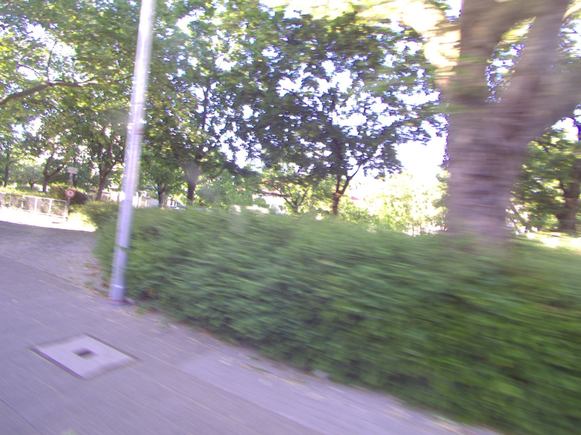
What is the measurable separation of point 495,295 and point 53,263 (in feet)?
26.4

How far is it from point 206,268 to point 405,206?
5722 centimetres

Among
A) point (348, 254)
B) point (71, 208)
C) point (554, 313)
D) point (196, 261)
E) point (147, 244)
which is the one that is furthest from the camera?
point (71, 208)

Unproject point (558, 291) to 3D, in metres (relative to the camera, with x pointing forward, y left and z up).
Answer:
(2.80, -2.06, -0.55)

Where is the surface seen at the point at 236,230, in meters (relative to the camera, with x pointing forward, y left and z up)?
(5.31, 0.80, -0.19)

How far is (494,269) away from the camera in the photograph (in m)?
3.06

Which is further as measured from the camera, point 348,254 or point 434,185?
point 434,185

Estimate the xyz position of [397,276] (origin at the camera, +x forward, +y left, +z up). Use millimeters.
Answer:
(3433, -1014, -543)

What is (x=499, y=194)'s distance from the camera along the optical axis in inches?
137

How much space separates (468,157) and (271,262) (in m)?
2.27

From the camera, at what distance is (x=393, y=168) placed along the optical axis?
17.4 meters

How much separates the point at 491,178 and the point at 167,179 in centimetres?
3504

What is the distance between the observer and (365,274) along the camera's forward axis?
342cm

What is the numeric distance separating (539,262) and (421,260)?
95 centimetres

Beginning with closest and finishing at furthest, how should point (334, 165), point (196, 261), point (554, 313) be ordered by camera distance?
point (554, 313) → point (196, 261) → point (334, 165)

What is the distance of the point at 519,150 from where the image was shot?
328 cm

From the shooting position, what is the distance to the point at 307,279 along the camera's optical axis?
354 cm

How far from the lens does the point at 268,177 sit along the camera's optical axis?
28.5 meters

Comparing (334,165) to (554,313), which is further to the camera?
(334,165)

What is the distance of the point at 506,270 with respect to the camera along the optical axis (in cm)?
309

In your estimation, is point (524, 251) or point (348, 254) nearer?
point (524, 251)

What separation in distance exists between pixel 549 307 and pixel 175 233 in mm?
4748

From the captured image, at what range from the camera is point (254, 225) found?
498 cm
